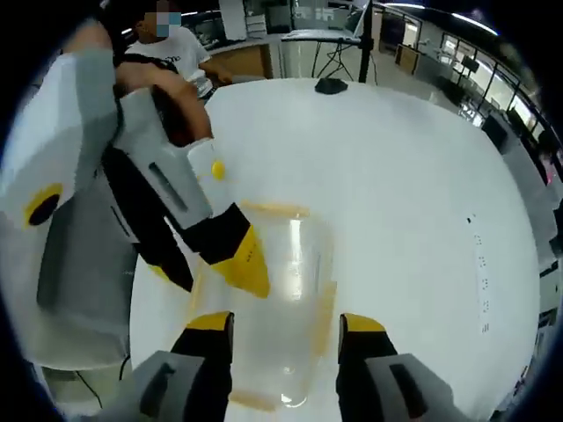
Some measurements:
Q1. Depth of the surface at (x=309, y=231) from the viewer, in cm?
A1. Estimated at 23.4 centimetres.

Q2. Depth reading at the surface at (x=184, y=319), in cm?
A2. Looks like 19.4 centimetres.

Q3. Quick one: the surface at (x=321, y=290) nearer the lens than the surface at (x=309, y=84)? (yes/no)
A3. Yes

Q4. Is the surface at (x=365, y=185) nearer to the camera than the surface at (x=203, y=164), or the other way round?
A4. The nearer one is the surface at (x=203, y=164).

